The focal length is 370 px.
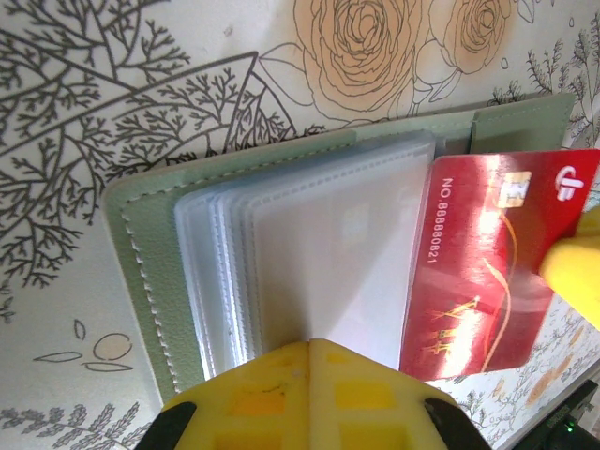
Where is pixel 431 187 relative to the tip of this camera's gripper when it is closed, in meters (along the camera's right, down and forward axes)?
(0.033, -0.045, 0.004)

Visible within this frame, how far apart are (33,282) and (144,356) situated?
0.030 m

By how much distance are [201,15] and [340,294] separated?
0.223 ft

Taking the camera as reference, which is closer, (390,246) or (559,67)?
(390,246)

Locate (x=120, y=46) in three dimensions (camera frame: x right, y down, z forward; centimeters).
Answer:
(-3.0, -2.9, 5.9)

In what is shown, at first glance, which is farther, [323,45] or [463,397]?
[463,397]

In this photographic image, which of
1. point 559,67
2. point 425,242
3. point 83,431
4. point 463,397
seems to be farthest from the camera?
point 463,397

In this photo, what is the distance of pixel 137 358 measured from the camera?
8.3cm

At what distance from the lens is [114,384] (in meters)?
0.082

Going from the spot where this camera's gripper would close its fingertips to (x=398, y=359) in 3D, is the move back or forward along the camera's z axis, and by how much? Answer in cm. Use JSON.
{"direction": "forward", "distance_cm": 3.3}

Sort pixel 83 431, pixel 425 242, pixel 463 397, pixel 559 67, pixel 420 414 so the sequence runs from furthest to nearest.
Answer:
1. pixel 463 397
2. pixel 559 67
3. pixel 425 242
4. pixel 83 431
5. pixel 420 414

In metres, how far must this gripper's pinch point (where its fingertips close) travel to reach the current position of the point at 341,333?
0.012

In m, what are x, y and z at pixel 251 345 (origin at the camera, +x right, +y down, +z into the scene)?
(-0.012, 0.027, 0.083)

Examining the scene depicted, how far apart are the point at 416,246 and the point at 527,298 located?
5.1 cm

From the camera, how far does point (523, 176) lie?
102mm

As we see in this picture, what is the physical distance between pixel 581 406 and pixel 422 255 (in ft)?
1.616

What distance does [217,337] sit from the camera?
0.084m

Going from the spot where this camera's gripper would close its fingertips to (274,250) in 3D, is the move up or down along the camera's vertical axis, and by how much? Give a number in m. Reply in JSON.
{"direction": "up", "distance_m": 0.029}

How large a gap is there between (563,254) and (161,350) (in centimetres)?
11.9

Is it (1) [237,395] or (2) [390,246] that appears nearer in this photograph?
(1) [237,395]

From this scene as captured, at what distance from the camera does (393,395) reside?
0.066 meters

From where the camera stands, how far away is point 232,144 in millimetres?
76

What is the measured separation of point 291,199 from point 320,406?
1.49 inches

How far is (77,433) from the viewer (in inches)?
3.22

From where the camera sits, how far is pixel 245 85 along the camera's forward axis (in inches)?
2.84

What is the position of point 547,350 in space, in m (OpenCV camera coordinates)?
(0.194, 0.099, 0.287)

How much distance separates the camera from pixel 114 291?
0.074m
